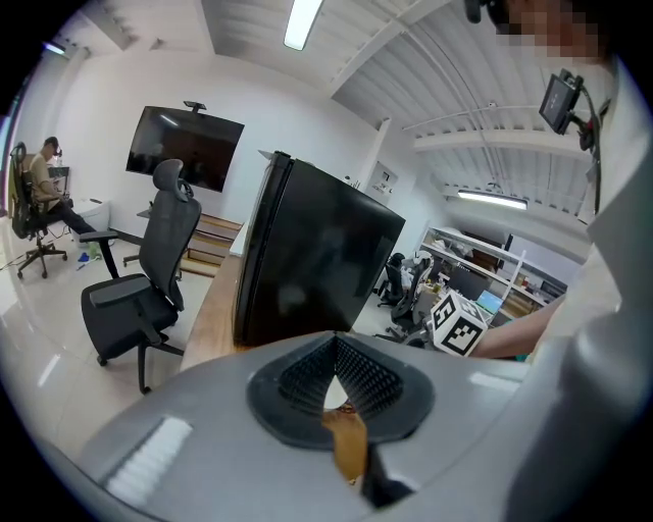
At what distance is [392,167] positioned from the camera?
81.24 inches

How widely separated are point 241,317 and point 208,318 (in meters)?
0.173

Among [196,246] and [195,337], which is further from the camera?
[196,246]

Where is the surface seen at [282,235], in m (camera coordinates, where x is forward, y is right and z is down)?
(0.294, -0.094, -0.047)

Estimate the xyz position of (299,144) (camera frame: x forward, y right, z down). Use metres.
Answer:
(1.640, -0.375, -1.432)

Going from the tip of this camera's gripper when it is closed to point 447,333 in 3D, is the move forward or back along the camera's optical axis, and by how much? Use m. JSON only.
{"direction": "forward", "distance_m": 0.071}

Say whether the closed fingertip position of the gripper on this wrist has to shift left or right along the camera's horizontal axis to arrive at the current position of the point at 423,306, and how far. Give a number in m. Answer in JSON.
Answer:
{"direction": "right", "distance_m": 0.950}

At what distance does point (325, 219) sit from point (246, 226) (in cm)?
137.7

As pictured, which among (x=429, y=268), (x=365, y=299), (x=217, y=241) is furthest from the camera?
(x=217, y=241)

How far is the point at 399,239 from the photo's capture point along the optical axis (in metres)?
2.790

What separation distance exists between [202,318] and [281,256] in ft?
1.146

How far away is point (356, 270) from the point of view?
0.413 m

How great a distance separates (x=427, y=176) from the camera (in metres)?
2.601

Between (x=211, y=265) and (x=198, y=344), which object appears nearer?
(x=198, y=344)

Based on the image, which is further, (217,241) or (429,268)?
(217,241)

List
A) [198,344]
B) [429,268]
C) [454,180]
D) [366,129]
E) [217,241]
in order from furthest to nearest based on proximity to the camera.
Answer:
[454,180] → [366,129] → [217,241] → [429,268] → [198,344]

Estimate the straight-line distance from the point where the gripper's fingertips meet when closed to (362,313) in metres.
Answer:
2.325

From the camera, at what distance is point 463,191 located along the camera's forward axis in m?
2.018

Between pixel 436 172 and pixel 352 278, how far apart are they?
3631mm

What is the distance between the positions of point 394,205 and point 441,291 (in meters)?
1.543

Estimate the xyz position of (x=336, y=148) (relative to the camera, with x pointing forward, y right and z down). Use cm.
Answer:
(182.8, 9.0, -150.7)

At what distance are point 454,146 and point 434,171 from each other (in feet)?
4.234

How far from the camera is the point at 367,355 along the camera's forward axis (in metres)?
0.077

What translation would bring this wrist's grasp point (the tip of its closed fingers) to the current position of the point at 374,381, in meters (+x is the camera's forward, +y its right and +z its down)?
(-0.041, 0.017, 0.014)

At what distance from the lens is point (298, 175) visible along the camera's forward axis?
0.859 feet

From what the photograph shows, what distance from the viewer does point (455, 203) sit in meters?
3.015

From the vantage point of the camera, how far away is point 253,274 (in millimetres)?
304
